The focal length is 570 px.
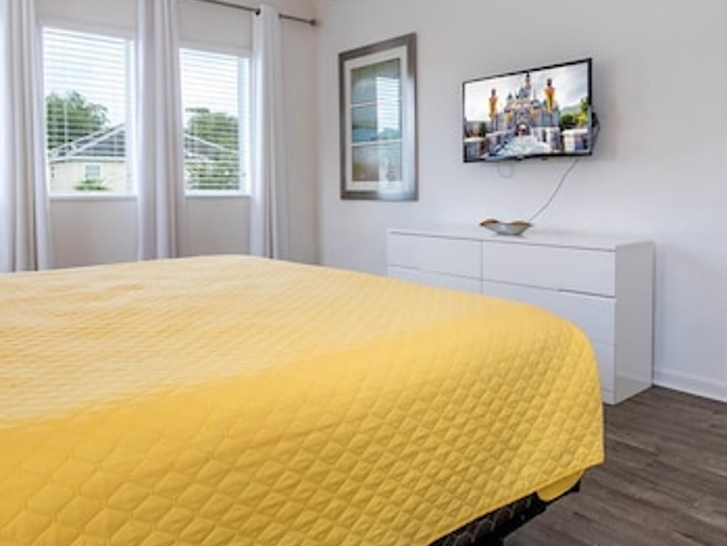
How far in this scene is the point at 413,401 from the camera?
3.99ft

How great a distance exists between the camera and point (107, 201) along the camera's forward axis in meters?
4.08

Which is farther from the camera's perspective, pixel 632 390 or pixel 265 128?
pixel 265 128

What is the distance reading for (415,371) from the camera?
49.2 inches

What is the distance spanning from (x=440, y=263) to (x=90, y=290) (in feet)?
7.24

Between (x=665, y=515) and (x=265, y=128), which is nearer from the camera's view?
(x=665, y=515)

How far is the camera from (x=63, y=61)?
3790 mm

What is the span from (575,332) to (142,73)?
11.6ft

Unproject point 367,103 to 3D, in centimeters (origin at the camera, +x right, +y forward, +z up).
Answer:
(4, 461, 142)

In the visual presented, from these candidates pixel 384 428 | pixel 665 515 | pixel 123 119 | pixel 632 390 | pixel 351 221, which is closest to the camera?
pixel 384 428

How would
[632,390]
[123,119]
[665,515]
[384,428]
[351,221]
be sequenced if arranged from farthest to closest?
[351,221]
[123,119]
[632,390]
[665,515]
[384,428]

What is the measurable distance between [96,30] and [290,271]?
2.76m

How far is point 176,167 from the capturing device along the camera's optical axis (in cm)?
416

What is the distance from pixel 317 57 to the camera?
5033 millimetres

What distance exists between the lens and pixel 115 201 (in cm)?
411

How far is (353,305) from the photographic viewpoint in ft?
5.53

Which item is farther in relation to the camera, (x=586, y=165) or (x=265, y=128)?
(x=265, y=128)

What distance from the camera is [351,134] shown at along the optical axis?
480cm

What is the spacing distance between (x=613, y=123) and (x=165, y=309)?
266cm

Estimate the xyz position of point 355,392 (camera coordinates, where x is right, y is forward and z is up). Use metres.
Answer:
(-0.01, 1.15, -0.23)

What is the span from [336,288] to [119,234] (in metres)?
2.77

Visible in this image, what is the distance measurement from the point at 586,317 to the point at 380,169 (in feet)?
7.32

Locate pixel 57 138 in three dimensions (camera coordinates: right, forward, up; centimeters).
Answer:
(-205, 384, 92)
